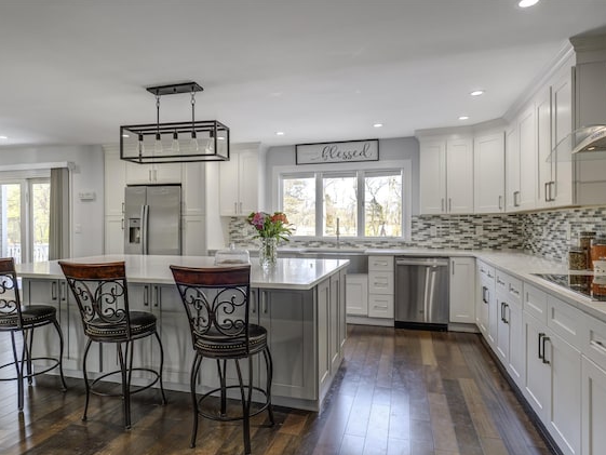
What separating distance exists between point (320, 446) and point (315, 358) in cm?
53

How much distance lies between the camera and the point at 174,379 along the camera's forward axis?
2.84 m

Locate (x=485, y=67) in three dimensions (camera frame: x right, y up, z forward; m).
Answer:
(1.41, 1.24, 3.03)

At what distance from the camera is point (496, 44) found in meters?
2.64

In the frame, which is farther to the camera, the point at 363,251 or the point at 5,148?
the point at 5,148

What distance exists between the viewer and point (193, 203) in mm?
5514

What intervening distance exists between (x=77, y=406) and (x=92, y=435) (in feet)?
1.53

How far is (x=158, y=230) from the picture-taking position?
5521 millimetres

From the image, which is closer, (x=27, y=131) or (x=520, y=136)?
(x=520, y=136)

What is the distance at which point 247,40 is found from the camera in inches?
99.6

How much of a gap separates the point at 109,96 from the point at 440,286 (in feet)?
13.4

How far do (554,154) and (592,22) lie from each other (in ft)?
2.76

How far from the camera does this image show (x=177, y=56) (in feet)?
8.98

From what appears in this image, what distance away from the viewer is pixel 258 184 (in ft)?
18.5

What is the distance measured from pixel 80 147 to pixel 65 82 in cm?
299

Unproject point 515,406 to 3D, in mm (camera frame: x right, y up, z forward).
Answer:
(1456, -1229, 2682)

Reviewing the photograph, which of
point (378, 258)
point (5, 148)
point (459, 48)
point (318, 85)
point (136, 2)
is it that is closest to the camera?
point (136, 2)

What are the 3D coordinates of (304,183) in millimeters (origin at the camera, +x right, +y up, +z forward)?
(13, 685, 5957)

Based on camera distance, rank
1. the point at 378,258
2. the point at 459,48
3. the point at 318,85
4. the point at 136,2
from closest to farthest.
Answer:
the point at 136,2
the point at 459,48
the point at 318,85
the point at 378,258

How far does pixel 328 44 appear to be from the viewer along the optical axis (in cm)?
262

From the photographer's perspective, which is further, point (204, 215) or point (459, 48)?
point (204, 215)

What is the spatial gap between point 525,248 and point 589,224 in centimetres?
178

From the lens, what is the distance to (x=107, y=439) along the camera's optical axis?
2.21m
